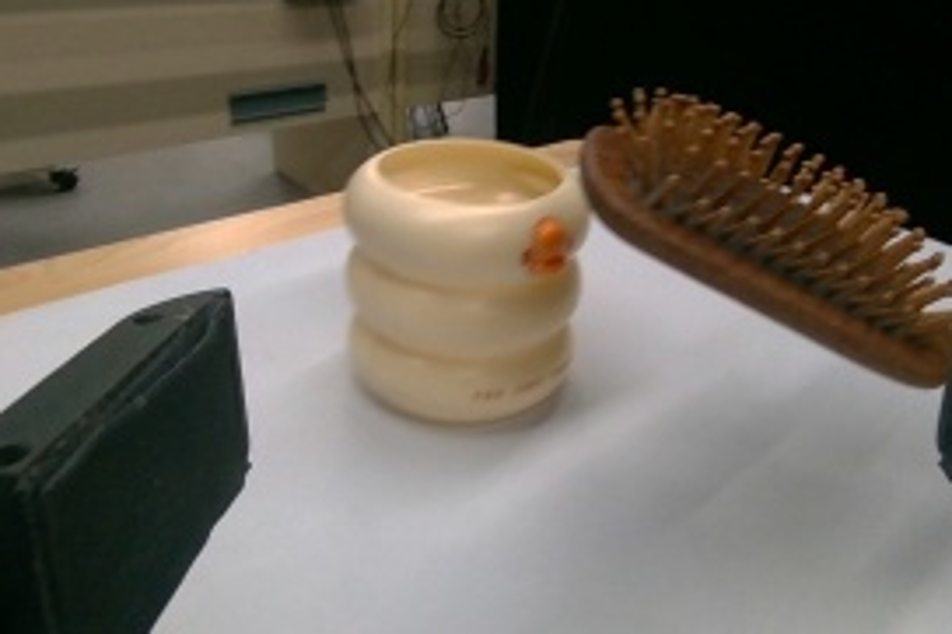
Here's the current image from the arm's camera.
From where the picture was taken, the cup at x=463, y=281 is about 0.286 m away.
Seen from the camera, the hairbrush at x=771, y=232 lies at a depth of 0.216 m.
Side to side, the width of the cup at x=463, y=281 is about 0.095 m.
